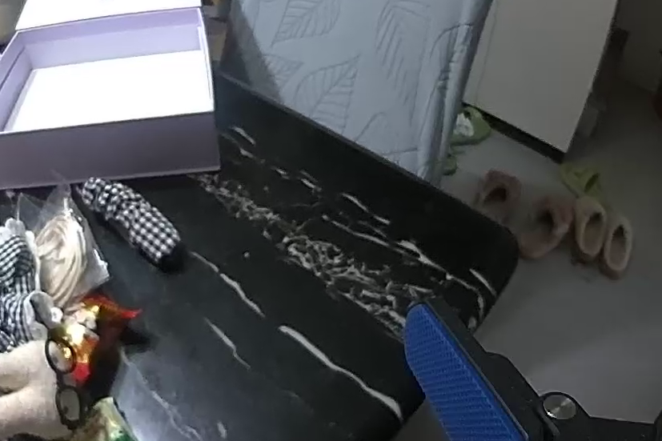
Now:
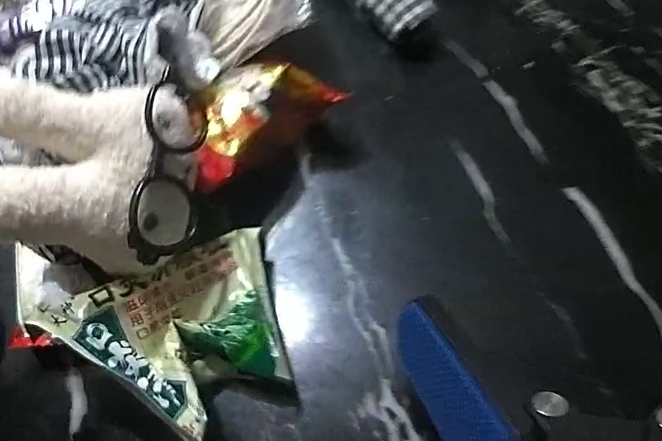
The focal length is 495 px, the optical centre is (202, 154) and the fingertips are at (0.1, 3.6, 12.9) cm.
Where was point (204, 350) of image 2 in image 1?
out of view
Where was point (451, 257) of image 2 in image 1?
[220, 384]
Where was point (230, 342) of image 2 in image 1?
out of view
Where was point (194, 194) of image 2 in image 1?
[78, 390]
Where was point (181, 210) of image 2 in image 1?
[75, 400]
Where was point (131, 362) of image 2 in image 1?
out of view
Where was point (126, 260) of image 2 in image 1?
[60, 431]
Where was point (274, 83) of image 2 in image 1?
[96, 317]
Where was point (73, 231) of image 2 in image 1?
[30, 424]
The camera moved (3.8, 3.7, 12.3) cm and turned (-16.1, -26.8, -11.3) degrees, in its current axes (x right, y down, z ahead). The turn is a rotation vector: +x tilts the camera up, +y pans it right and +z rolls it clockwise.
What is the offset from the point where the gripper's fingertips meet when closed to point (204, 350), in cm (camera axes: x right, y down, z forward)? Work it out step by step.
Match in image 1: out of view, so can't triangulate
Estimated depth ≈ 12.2 cm
Right of the camera ≈ 0.0 cm
Down from the camera ≈ 5.1 cm
From the fingertips = (right, down, depth) - fingertips = (0.0, 5.1, 12.2) - (0.1, 3.6, 12.9) = (-0.1, 1.5, -0.7) cm
Would the fingertips close on that exact spot? maybe
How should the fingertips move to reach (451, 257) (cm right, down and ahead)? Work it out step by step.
Match in image 1: (220, 384)
Lens distortion: too large to triangulate
Estimated depth ≈ 13.8 cm
Right of the camera ≈ 7.7 cm
Down from the camera ≈ 3.2 cm
From the fingertips = (right, down, depth) - fingertips = (7.7, 3.2, 13.8) - (0.1, 3.6, 12.9) = (7.6, -0.4, 0.9) cm
Would the fingertips close on that exact spot? no
